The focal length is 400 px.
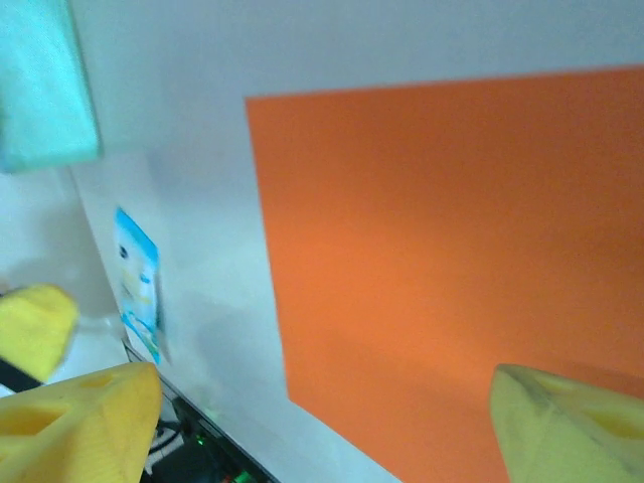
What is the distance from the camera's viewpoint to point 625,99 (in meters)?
0.09

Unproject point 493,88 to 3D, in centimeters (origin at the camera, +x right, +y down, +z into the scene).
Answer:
(5.1, -4.5, 11.4)

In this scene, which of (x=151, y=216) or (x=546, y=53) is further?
(x=151, y=216)

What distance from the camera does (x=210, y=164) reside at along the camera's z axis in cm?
25.2

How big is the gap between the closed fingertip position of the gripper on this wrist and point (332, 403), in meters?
0.15

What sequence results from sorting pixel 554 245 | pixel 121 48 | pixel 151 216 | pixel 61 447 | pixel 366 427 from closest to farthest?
pixel 61 447 → pixel 554 245 → pixel 366 427 → pixel 121 48 → pixel 151 216

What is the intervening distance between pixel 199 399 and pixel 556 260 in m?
0.43

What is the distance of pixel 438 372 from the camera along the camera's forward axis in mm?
166

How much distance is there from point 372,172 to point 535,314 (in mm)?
77

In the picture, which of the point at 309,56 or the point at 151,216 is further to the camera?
the point at 151,216

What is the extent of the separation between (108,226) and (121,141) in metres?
0.18

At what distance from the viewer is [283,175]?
0.20 meters

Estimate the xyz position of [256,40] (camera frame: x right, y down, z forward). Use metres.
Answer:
(-0.030, -0.094, 0.183)

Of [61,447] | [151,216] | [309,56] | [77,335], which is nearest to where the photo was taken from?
[61,447]

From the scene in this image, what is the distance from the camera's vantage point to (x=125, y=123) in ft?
1.12

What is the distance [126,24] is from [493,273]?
0.967ft

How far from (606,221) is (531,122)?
0.03m

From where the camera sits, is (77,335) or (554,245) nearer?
(554,245)

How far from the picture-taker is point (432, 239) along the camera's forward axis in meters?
0.15

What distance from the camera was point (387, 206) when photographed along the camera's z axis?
0.16 meters

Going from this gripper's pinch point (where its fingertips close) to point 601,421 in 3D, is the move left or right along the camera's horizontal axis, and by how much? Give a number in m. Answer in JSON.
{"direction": "right", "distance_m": 0.049}

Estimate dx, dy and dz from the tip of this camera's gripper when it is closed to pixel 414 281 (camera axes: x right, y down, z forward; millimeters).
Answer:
(37, -18, 65)

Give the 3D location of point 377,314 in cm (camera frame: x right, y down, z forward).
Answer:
(2.7, 3.3, 18.2)

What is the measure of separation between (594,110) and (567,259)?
0.136ft

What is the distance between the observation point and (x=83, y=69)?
14.65 inches

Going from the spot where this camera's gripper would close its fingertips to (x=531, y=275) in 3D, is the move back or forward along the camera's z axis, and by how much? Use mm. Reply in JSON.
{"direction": "forward", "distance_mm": 29}

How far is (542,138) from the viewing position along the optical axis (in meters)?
0.11
